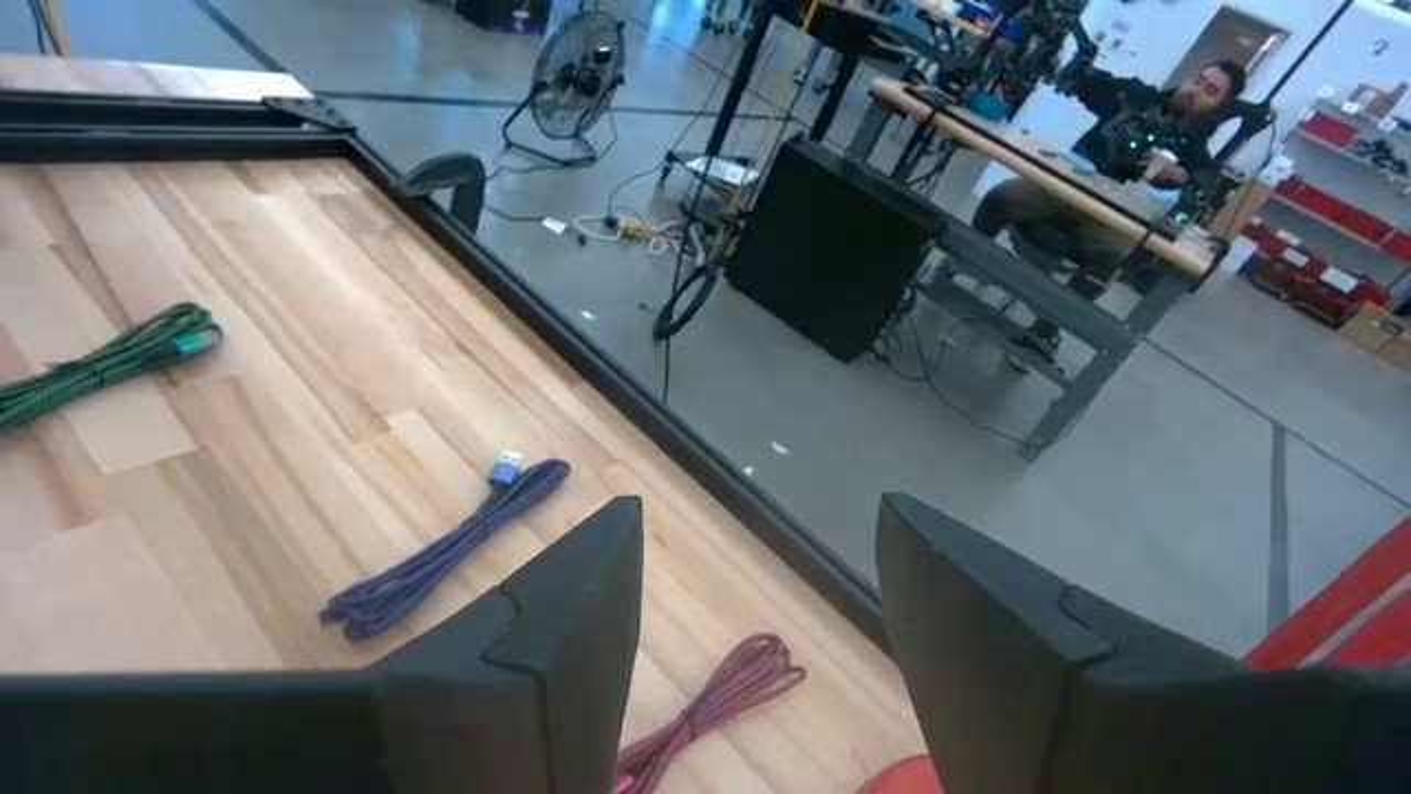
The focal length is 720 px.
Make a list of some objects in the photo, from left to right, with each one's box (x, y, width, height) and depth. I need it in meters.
green cable: [0, 302, 223, 130]; 0.427 m
wooden workbench: [0, 57, 922, 737]; 0.456 m
blue usb cable: [320, 452, 251, 188]; 0.341 m
black fan: [503, 9, 121, 156]; 3.147 m
red cable: [615, 633, 192, 161]; 0.404 m
wooden workbench: [869, 77, 346, 201]; 2.264 m
red plastic bin: [1296, 185, 55, 38]; 4.972 m
cardboard box: [1338, 304, 73, 49]; 5.244 m
red plastic bin: [1338, 205, 55, 38]; 4.897 m
red plastic bin: [1354, 276, 37, 31]; 5.141 m

